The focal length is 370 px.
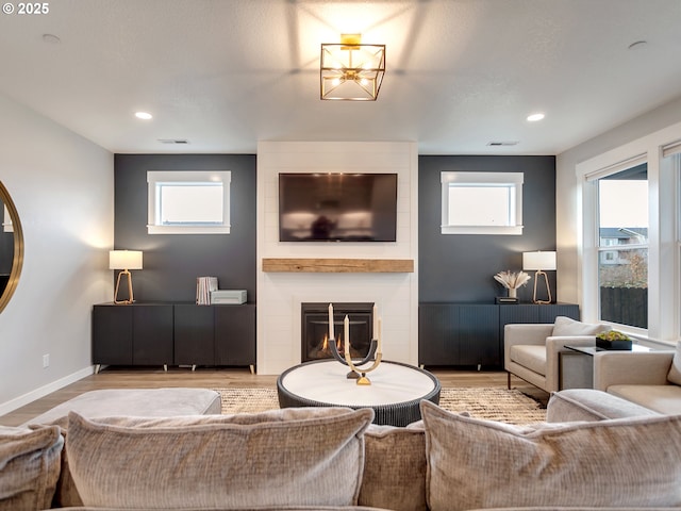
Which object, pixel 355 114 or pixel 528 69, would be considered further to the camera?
pixel 355 114

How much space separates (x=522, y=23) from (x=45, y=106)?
3.71 m

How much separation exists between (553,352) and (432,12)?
2.55m

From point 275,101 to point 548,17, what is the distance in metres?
1.99

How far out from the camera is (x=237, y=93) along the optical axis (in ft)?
9.68

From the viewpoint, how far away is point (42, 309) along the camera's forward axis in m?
3.44

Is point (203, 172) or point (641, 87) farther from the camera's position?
point (203, 172)

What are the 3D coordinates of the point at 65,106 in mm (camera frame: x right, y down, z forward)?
(-2344, -1265, 3191)

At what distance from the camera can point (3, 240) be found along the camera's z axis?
303cm

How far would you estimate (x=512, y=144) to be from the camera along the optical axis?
13.8 ft

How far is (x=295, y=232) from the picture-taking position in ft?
13.7

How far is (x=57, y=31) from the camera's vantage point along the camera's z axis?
2.13 metres

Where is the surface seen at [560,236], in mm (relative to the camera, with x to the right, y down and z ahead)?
(2683, -227, 4574)

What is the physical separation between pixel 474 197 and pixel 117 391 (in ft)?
13.8

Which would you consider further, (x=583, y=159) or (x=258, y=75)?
(x=583, y=159)

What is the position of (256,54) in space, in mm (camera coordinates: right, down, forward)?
(-536, -1287, 2402)

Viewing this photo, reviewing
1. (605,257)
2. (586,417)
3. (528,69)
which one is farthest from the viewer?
(605,257)

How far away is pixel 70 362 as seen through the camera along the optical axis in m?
3.82

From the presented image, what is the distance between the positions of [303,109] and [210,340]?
104 inches

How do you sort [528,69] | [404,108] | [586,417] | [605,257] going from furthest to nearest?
[605,257], [404,108], [528,69], [586,417]

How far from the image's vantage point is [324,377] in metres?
2.46

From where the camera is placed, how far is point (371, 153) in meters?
4.20

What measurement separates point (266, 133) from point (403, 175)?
5.12ft
